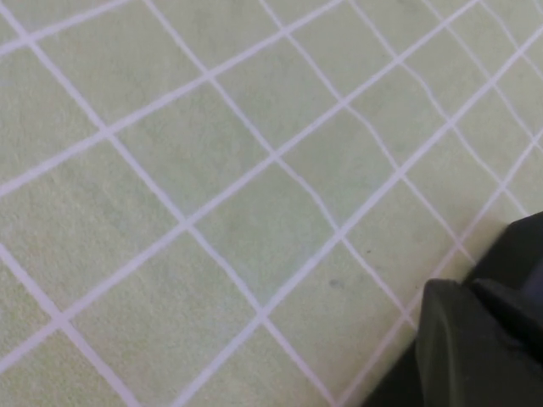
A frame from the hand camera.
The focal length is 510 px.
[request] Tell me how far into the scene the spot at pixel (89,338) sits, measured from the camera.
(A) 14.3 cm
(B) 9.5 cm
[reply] (A)
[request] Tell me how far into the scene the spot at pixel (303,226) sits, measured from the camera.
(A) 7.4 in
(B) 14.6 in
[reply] (A)
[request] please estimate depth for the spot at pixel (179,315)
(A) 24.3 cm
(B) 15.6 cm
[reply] (B)
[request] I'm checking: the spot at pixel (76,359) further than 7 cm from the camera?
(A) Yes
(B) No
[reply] (A)
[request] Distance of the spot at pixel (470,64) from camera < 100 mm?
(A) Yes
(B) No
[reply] (B)
